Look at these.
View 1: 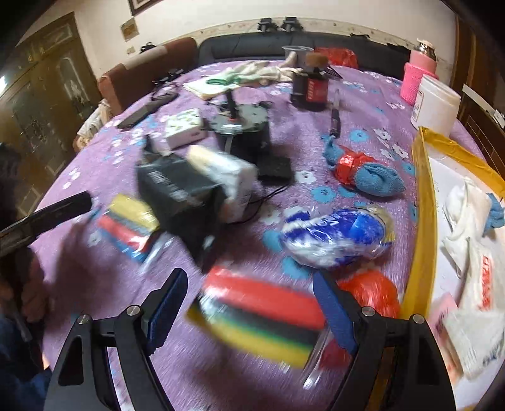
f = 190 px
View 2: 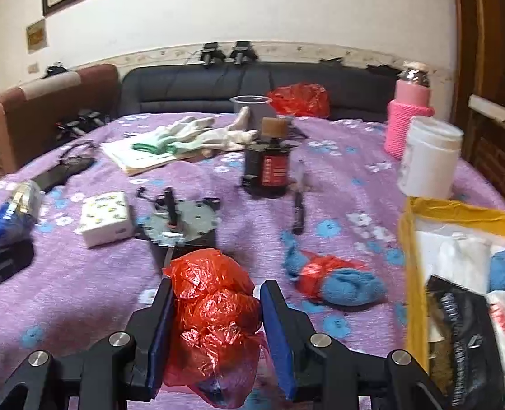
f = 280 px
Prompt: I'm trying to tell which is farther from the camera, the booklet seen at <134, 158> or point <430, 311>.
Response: The booklet seen at <134, 158>

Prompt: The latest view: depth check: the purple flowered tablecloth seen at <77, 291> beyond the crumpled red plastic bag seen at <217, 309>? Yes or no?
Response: Yes

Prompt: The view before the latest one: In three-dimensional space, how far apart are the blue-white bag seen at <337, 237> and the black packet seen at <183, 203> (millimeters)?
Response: Approximately 97 mm

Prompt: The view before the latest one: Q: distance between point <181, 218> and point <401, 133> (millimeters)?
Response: Approximately 323 mm

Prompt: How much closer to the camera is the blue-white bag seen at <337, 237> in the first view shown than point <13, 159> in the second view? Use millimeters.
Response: 888 mm

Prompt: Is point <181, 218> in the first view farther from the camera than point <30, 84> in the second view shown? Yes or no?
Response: No

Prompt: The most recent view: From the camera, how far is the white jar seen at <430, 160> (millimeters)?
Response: Approximately 308 mm

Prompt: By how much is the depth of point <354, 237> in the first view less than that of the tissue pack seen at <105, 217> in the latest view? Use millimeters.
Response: 151 mm

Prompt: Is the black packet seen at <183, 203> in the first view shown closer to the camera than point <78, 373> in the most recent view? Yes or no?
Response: No

